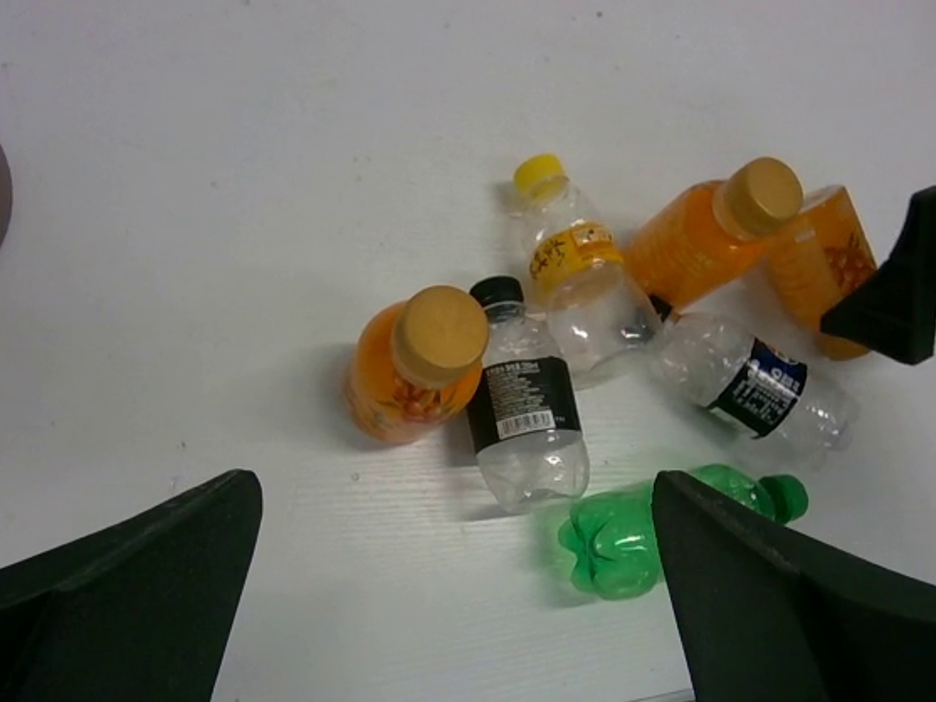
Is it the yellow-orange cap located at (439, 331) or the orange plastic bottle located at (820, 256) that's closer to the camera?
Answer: yellow-orange cap
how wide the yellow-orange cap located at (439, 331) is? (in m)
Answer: 0.039
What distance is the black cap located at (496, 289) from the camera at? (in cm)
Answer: 37.8
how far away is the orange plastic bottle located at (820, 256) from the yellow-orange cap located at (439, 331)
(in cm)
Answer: 30.0
